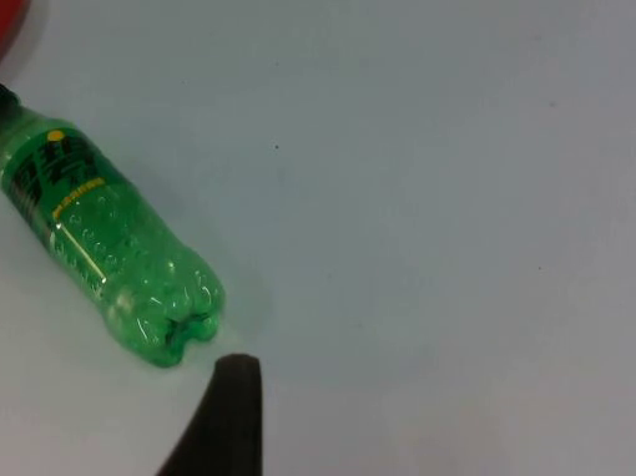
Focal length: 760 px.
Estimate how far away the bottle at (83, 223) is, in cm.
44.2
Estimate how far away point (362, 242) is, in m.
0.476
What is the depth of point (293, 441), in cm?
39.7
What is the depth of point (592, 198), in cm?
48.9
